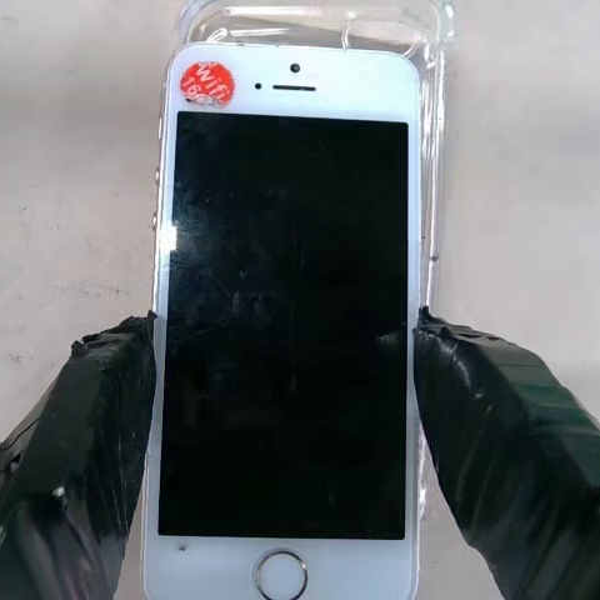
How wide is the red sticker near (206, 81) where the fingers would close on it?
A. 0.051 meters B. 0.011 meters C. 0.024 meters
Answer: B.
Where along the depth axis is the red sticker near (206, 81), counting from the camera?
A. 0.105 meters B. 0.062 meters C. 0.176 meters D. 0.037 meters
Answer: A.
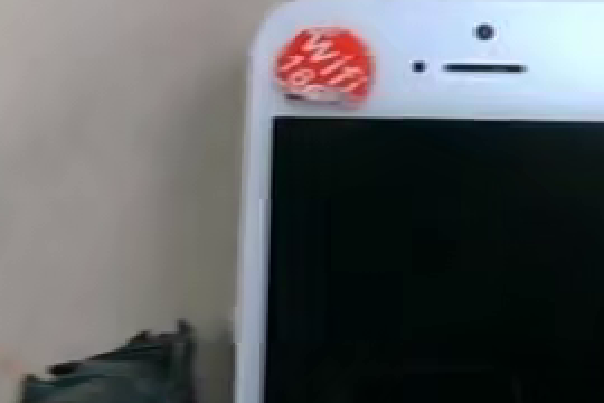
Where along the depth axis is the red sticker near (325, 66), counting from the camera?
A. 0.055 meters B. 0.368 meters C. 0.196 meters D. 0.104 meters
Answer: D.
